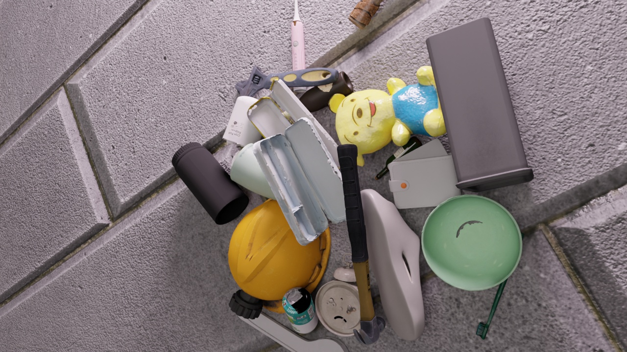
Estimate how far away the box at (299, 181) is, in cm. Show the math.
Opposite edges: (267, 137), (319, 235)
Actual size across the view ≈ 19.8 cm
Size in pixels = √((319 − 267)² + (235 − 137)²) = 111 px
Focal length ≈ 450 px
Distance = focal length × actual size ÷ size in pixels = 450 × 19.8 ÷ 111 = 80.3 cm
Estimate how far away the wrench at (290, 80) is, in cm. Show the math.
Opposite edges: (235, 87), (338, 71)
Actual size across the view ≈ 21.1 cm
Size in pixels = √((338 − 235)² + (87 − 71)²) = 104 px
Distance = focal length × actual size ÷ size in pixels = 450 × 21.1 ÷ 104 = 91.3 cm
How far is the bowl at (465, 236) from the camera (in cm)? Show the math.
Opposite edges: (421, 242), (522, 242)
Actual size across the view ≈ 16.5 cm
Size in pixels = 522 − 421 = 101 px
Distance = focal length × actual size ÷ size in pixels = 450 × 16.5 ÷ 101 = 73.5 cm
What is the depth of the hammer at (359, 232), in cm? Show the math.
Opposite edges: (353, 144), (370, 344)
Actual size across the view ≈ 33.3 cm
Size in pixels = √((370 − 353)² + (344 − 144)²) = 201 px
Distance = focal length × actual size ÷ size in pixels = 450 × 33.3 ÷ 201 = 74.6 cm
